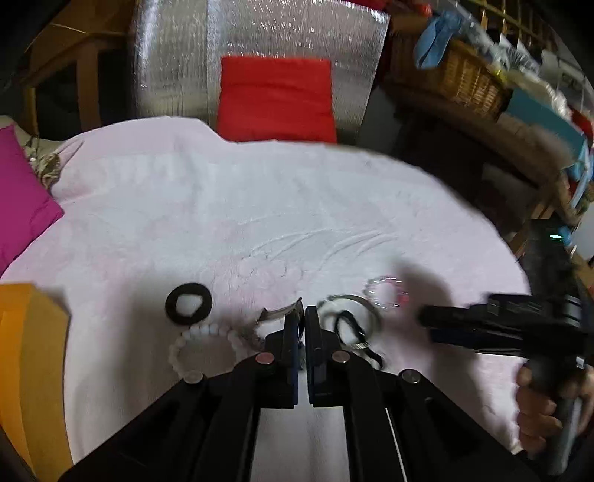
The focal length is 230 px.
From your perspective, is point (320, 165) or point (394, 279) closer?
point (394, 279)

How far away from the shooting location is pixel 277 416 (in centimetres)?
14.1

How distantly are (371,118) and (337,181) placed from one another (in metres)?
0.72

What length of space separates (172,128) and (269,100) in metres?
0.34

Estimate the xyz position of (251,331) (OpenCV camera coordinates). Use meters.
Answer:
(-0.038, 0.067, 0.189)

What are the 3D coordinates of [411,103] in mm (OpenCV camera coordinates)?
(428, -560, 623)

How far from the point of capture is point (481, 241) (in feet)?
1.20

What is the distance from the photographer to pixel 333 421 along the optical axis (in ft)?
0.46

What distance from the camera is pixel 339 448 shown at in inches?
4.92

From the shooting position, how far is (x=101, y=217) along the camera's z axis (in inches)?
10.39

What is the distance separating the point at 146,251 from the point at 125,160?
298 millimetres

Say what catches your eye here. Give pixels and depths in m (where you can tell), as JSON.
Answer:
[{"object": "pink towel", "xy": [260, 208], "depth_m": 0.312}, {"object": "white bead bracelet", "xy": [202, 343]}, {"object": "silver chain bracelet", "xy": [277, 313]}]

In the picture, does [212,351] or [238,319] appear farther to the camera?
[238,319]

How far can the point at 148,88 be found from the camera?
57.7 centimetres

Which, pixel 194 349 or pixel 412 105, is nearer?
pixel 194 349

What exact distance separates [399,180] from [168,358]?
0.54 m

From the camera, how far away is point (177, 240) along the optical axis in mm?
248

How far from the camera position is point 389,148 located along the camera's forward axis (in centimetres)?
99.9
